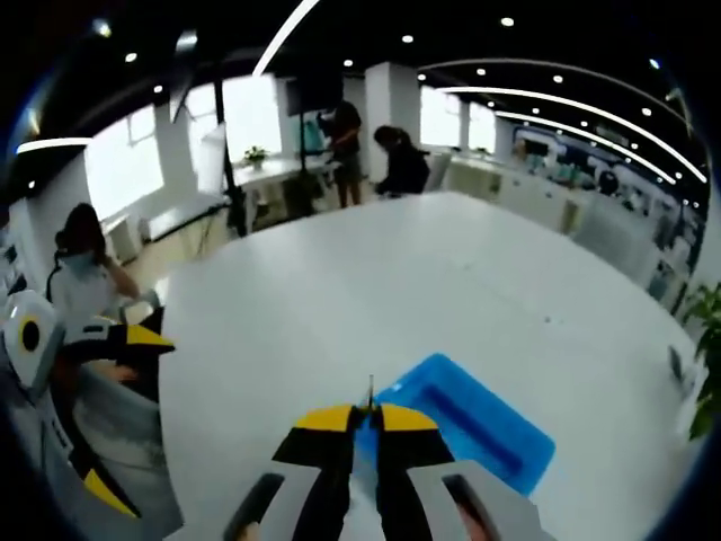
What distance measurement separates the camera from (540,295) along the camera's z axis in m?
0.383

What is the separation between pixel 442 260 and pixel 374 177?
3.826 meters

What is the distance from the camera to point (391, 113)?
2946 mm

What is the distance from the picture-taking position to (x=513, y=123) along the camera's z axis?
4.069 meters

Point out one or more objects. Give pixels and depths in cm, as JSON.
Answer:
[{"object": "table", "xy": [394, 259], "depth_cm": 49.5}]

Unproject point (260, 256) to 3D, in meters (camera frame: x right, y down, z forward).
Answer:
(-0.247, -0.072, 0.531)

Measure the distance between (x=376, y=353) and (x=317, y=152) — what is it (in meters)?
1.674

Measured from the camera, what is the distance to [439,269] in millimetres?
462

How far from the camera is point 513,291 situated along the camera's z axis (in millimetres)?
398

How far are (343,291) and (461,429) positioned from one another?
0.944 ft

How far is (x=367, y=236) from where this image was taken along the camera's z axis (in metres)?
0.595

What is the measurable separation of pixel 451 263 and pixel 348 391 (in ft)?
1.145

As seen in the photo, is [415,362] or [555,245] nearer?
[415,362]

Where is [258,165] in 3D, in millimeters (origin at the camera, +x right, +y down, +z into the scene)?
(-1325, -1530, 2511)

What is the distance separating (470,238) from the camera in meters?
0.585

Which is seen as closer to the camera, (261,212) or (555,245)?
(555,245)

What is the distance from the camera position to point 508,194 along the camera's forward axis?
2106 millimetres

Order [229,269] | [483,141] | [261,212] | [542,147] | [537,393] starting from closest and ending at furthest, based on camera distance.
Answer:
[537,393]
[229,269]
[261,212]
[542,147]
[483,141]
